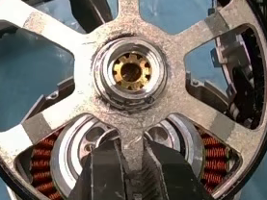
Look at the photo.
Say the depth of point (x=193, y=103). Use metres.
Estimated at 0.10 metres.
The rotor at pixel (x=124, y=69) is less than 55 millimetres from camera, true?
no
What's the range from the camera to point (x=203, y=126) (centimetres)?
Its depth is about 10 centimetres.
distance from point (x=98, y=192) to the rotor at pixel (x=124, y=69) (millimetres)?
Looks like 35 millimetres.
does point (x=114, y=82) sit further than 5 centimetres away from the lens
yes
